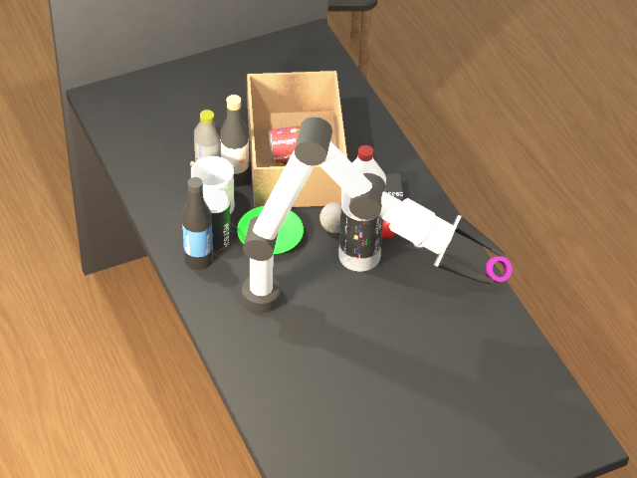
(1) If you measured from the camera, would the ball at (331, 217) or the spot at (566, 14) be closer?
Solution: the ball at (331, 217)
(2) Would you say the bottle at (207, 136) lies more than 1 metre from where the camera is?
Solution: yep
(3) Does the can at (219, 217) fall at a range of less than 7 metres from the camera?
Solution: yep
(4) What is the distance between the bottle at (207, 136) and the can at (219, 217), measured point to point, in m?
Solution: around 0.22 metres
